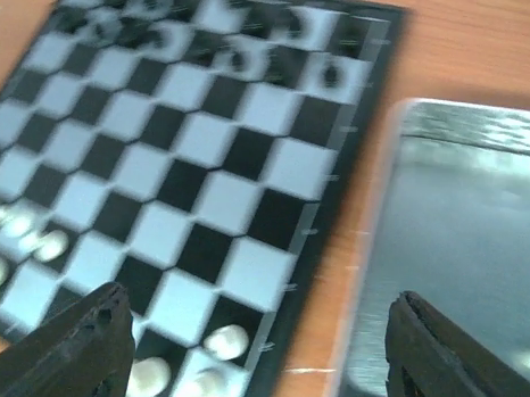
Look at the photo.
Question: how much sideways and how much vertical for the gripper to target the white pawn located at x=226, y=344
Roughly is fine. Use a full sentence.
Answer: The in-plane displacement between the gripper axis and the white pawn located at x=226, y=344 amounts to 18mm to the left and 115mm down.

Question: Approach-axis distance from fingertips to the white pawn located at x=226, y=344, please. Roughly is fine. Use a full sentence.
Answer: The fingertips would draw even with the white pawn located at x=226, y=344 after a forward move of 84mm.

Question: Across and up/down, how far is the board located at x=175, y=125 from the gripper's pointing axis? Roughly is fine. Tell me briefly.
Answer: The gripper should go 58mm to the left and 45mm down.

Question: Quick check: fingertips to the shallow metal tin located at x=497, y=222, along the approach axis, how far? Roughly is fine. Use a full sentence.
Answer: Measured along the approach axis, the fingertips are short of the shallow metal tin located at x=497, y=222 by 124mm.

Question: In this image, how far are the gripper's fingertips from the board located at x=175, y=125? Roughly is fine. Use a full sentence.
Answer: Measured from the fingertips, the board located at x=175, y=125 is 210mm away.

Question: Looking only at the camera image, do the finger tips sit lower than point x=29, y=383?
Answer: No.

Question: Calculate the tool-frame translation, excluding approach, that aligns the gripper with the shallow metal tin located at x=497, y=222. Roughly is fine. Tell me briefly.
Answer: Move 125mm to the right and 68mm down.

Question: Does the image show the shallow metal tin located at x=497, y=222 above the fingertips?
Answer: Yes.

